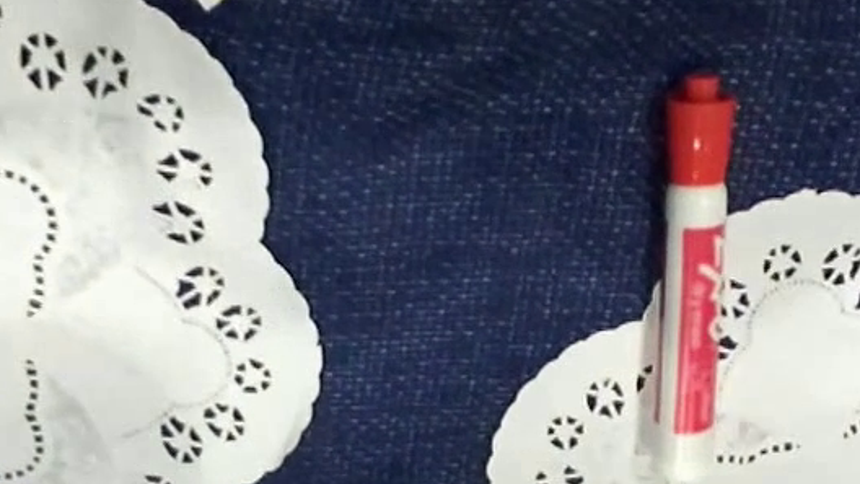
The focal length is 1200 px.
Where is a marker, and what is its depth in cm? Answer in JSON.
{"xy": [699, 105], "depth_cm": 30.2}
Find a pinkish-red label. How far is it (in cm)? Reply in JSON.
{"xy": [706, 238], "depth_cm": 31.6}
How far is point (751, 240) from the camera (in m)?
0.334
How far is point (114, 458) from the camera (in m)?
0.353
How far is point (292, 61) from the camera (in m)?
0.301
